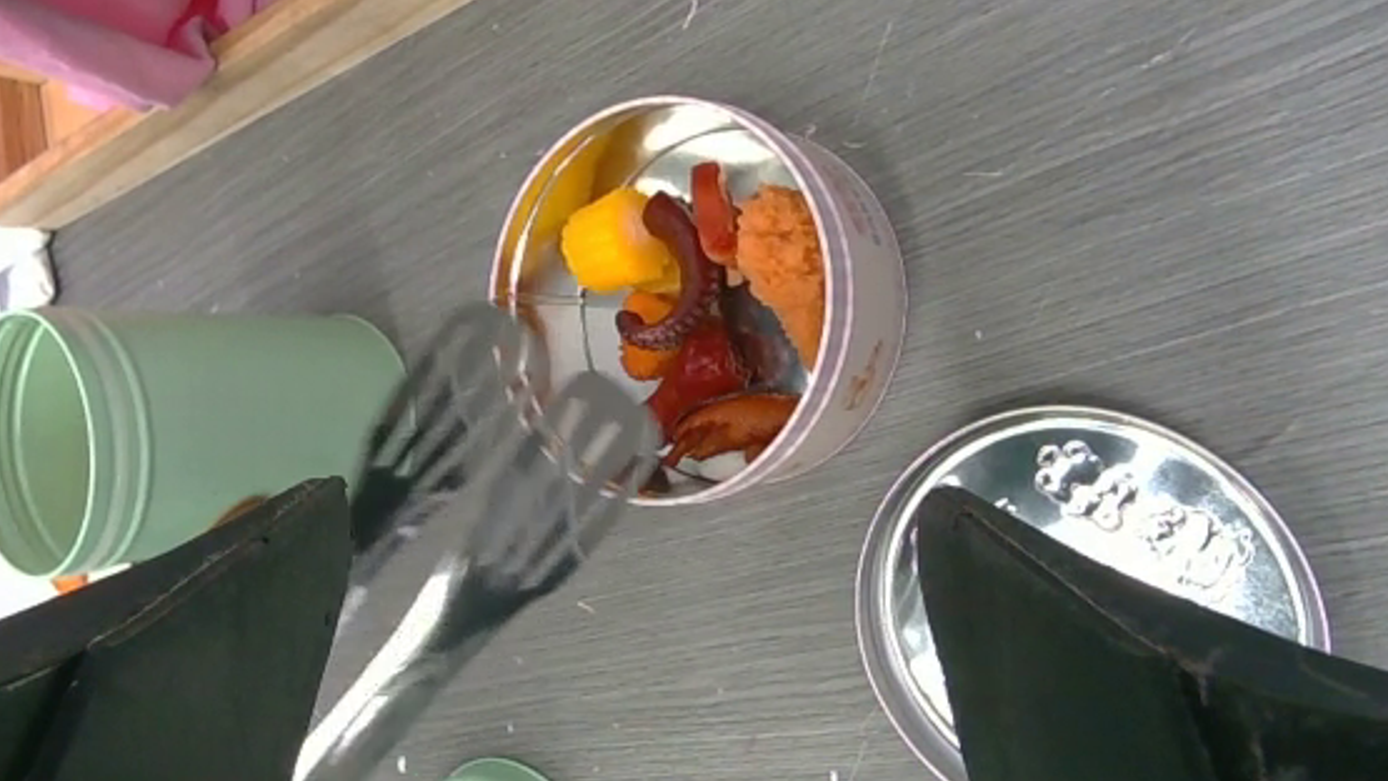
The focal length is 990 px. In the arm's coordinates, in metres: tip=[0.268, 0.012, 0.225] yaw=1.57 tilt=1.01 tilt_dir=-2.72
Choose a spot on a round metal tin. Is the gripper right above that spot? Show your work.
Round metal tin: pixel (1104, 481)
Going straight down, the gripper lands at: (984, 443)
Error right in the image ≈ 0.036 m
Error up in the image ≈ -0.011 m
Image right, in the arm's axes = (cos(yaw), sin(yaw)) = (cos(1.57), sin(1.57)) = (0.001, 1.000)
Image up, in the arm's axes = (-sin(yaw), cos(yaw)) = (-1.000, 0.001)
Move = error right × image right + error up × image up = 0.036 × (0.001, 1.000) + (-0.011) × (-1.000, 0.001) = (0.011, 0.036) m
New position = tip + move = (0.268, 0.012) + (0.011, 0.036) = (0.279, 0.048) m
Distance to move = √(0.011² + 0.036²) = 0.038 m
Lined up (within 0.02 m)? 0.038 ≥ 0.02, so no
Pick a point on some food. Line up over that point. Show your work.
Food: pixel (776, 256)
Going straight down, the gripper lands at: (984, 443)
Error right in the image ≈ -0.056 m
Error up in the image ≈ 0.061 m
Image right, in the arm's axes = (cos(yaw), sin(yaw)) = (cos(1.57), sin(1.57)) = (0.001, 1.000)
Image up, in the arm's axes = (-sin(yaw), cos(yaw)) = (-1.000, 0.001)
Move = error right × image right + error up × image up = -0.056 × (0.001, 1.000) + 0.061 × (-1.000, 0.001) = (-0.061, -0.056) m
New position = tip + move = (0.268, 0.012) + (-0.061, -0.056) = (0.207, -0.044) m
Distance to move = √((-0.061)² + (-0.056)²) = 0.083 m
Already lined up (within 0.02 m)? 0.083 ≥ 0.02, so no
